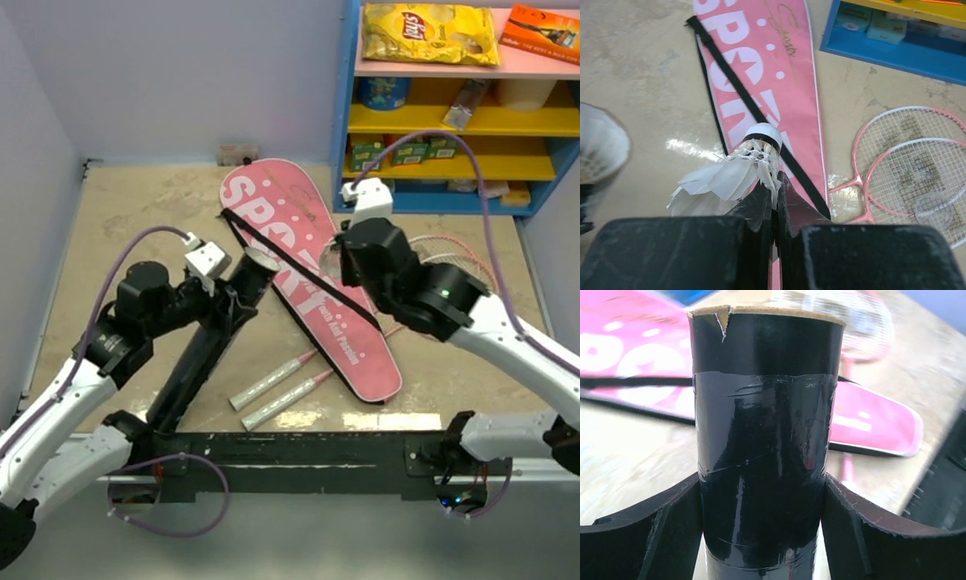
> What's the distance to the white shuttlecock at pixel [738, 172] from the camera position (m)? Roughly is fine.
0.12
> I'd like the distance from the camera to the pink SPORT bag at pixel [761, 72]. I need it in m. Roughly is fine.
0.45
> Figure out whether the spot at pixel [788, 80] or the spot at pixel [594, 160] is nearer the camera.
spot at pixel [594, 160]
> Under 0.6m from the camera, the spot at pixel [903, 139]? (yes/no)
yes
